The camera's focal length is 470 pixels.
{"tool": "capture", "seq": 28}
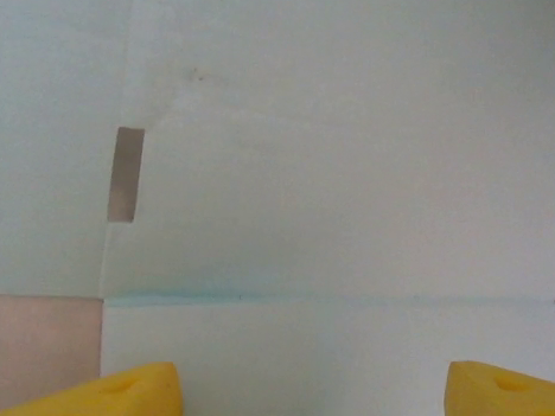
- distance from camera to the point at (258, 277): 11cm
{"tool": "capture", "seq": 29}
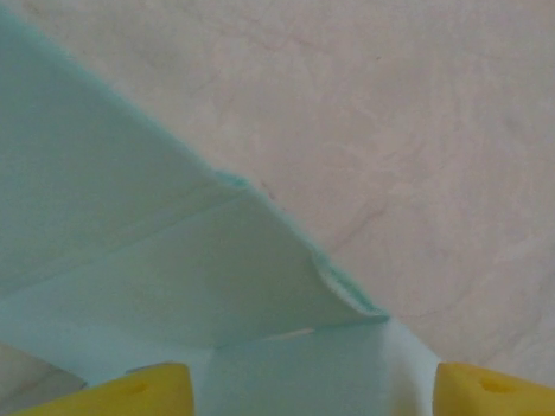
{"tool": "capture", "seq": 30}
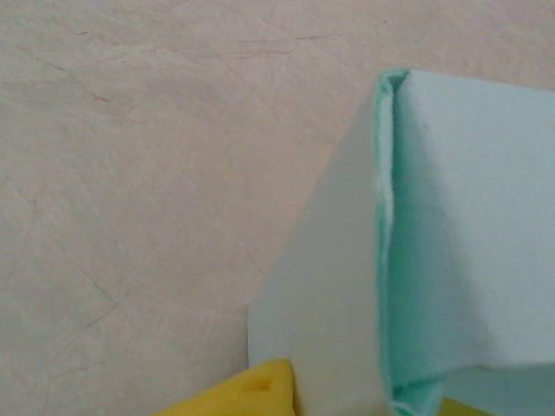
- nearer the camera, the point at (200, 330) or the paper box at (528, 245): the paper box at (528, 245)
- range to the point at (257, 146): 17cm
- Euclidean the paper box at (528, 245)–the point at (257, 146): 12cm
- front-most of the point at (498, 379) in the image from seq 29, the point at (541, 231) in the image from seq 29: the point at (498, 379) in the image from seq 29
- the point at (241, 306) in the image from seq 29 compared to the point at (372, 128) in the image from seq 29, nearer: the point at (241, 306) in the image from seq 29
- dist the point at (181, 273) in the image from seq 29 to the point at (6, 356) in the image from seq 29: 7cm
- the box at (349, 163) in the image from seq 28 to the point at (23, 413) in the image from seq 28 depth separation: 4cm
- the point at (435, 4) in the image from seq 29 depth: 22cm
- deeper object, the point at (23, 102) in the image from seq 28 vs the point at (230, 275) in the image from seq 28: the point at (230, 275) in the image from seq 28
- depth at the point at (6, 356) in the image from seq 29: 13cm
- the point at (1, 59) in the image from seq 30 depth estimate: 16cm
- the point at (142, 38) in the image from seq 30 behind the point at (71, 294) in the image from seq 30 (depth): 5cm
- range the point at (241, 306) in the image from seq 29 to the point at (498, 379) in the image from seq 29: 5cm
